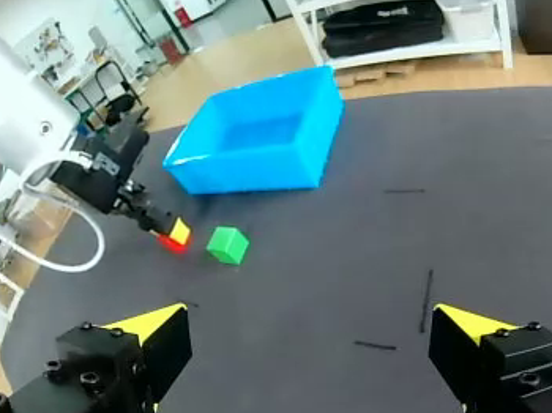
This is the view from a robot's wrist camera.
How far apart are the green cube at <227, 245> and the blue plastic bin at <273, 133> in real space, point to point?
220mm
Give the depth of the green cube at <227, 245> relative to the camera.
351mm
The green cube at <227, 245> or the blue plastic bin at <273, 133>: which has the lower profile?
the green cube
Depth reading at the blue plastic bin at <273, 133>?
508mm
